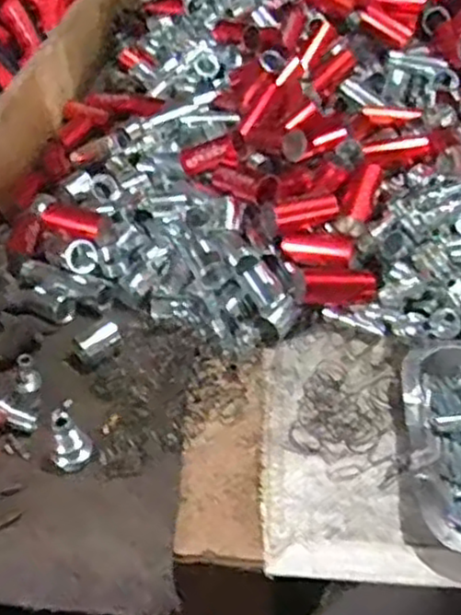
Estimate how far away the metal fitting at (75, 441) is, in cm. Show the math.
Opposite edges: (67, 411), (67, 473)
Physical size ≈ 4.4 cm
Apparent size = 473 − 411 = 62 px
Focal length ≈ 710 px
Depth = focal length × physical size ÷ apparent size = 710 × 4.4 ÷ 62 = 50.4 cm
